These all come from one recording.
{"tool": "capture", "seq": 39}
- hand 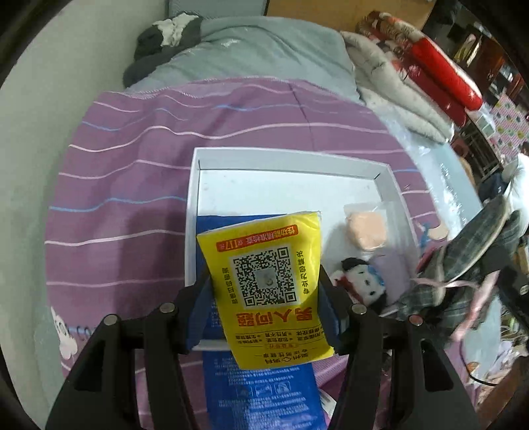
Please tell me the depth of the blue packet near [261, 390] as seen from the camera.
The depth is 12.7 cm.
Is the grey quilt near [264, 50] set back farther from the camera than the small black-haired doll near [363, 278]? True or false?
true
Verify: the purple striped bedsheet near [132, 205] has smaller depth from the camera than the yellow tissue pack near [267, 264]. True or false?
false
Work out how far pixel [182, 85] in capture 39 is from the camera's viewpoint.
Roughly 26.2 cm from the viewpoint.
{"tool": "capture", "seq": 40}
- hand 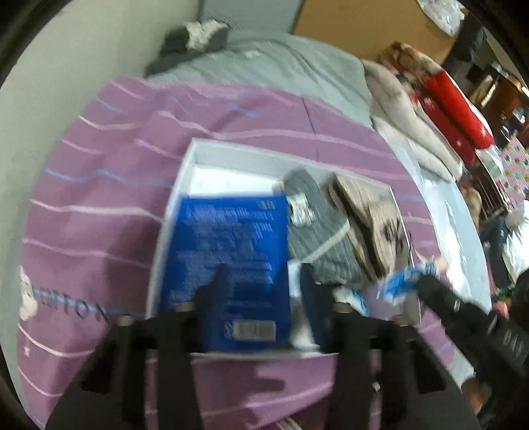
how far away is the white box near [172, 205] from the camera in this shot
The white box near [172, 205] sits about 15.6 cm away.
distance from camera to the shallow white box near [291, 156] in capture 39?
Looks like 22.8 cm.
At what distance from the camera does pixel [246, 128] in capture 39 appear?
It's about 24.6 cm away.
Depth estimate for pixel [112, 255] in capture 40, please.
Pixel [112, 255] in capture 40 sits about 12.7 cm away.
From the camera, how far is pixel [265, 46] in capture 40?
The depth is 46.1 cm.
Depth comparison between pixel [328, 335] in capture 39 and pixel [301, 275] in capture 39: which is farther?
Pixel [301, 275] in capture 39, by depth.
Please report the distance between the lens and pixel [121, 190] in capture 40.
Depth: 15.2 cm.
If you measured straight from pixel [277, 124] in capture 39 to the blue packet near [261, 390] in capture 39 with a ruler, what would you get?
Roughly 30.0 cm in a straight line.
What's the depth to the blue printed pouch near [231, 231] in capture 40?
The depth is 15.8 cm.
